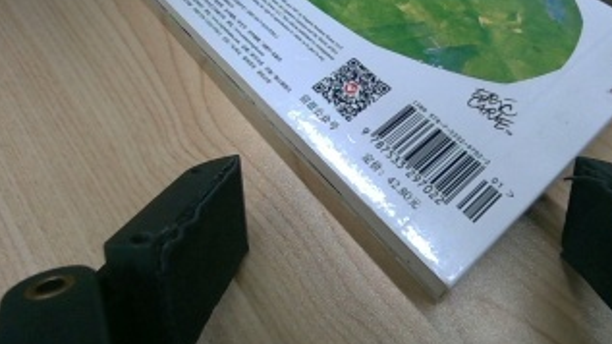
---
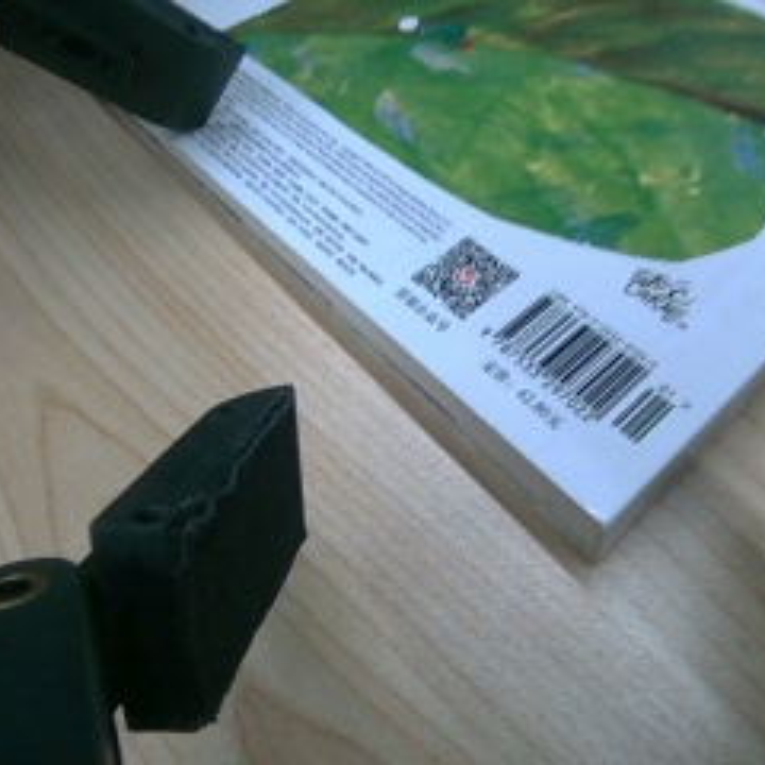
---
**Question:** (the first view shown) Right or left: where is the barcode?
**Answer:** right

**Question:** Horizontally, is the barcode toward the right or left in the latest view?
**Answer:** right

